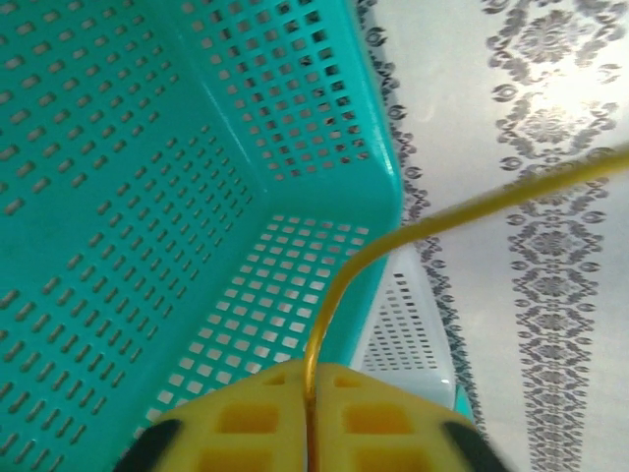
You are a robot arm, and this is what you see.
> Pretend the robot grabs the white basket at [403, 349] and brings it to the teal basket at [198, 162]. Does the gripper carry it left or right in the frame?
left
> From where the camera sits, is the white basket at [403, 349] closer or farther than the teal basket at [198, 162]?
farther
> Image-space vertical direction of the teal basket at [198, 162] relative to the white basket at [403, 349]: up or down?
up
